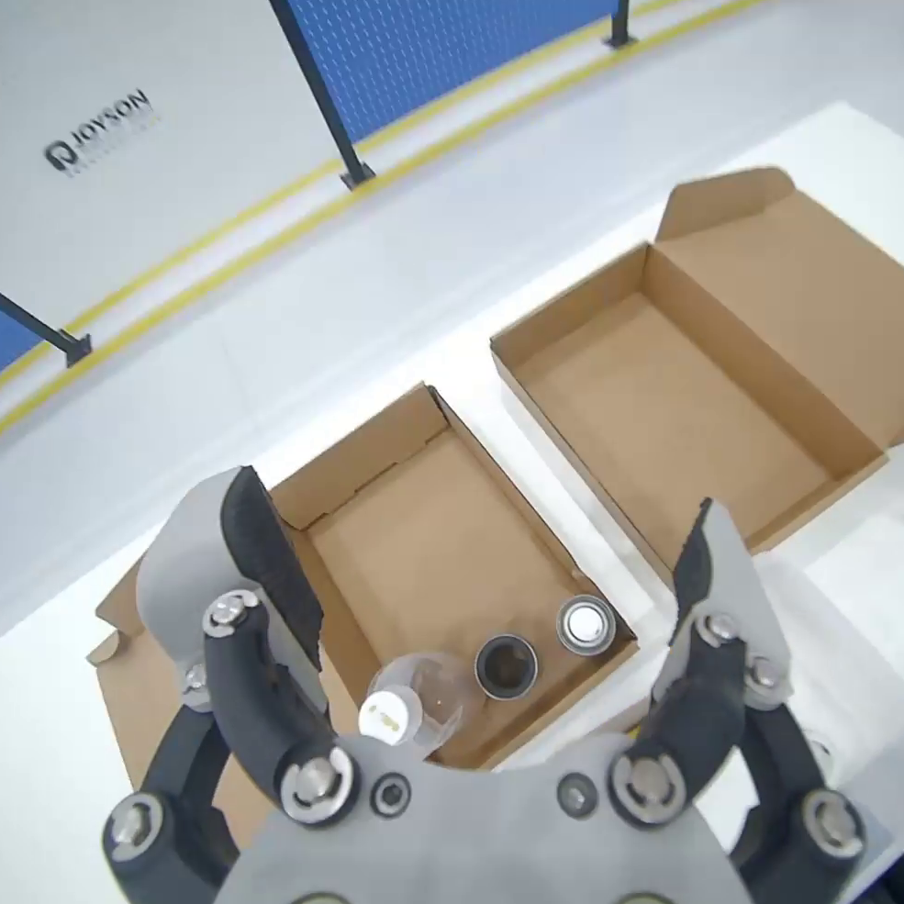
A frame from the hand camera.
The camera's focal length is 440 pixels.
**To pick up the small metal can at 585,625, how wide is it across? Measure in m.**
around 0.044 meters

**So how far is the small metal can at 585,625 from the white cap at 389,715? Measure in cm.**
around 14.8 centimeters

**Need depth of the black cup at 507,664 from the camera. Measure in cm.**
around 36.1 centimeters

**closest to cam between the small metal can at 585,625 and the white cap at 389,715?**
the white cap

